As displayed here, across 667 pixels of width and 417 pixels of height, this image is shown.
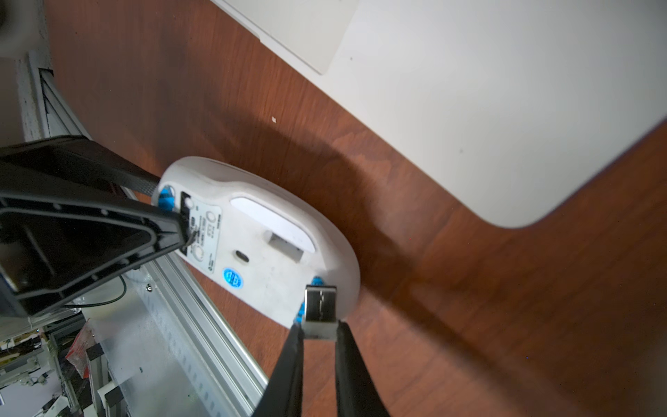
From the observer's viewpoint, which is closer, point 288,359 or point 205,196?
point 288,359

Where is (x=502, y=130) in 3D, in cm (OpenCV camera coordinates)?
(5.3, -2.0, 6.8)

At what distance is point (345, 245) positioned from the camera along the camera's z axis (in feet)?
0.33

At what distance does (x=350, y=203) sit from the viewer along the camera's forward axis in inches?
4.41

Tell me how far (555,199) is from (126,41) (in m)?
0.31

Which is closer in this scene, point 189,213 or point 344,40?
point 344,40

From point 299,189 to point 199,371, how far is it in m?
0.24

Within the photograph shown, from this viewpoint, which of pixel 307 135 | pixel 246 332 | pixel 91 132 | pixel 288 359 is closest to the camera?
pixel 288 359

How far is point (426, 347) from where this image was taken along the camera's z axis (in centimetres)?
10.4

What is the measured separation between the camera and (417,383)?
110mm

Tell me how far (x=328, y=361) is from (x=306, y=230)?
0.09 metres

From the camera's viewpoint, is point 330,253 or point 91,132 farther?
point 91,132

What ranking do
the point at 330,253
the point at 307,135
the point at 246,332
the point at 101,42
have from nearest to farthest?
1. the point at 330,253
2. the point at 307,135
3. the point at 246,332
4. the point at 101,42

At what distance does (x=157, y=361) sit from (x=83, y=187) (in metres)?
0.33

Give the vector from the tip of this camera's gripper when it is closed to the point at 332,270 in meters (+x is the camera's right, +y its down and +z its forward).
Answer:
(0.004, -0.026, 0.000)

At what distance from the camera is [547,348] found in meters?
0.08

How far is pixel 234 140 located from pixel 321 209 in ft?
0.25

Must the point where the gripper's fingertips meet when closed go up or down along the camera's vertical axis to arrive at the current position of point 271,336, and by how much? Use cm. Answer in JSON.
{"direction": "down", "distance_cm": 3.8}

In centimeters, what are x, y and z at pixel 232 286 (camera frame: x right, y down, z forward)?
(-4.5, 3.8, 11.7)

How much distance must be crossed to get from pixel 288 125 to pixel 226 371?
0.22 meters

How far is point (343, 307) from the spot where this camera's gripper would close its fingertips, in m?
0.01

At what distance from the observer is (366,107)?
3.52 inches

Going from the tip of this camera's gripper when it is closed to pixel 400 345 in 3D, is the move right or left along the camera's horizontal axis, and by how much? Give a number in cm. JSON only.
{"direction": "right", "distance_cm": 3.6}

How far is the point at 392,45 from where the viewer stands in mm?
81

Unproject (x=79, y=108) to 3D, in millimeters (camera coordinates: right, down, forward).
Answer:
(-342, -127, 328)

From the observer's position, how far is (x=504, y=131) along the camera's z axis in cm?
6.8

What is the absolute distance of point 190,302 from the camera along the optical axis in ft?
0.78
